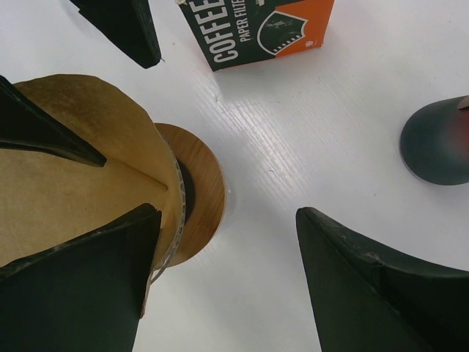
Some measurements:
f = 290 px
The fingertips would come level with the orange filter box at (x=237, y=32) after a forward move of 0.201 meters.
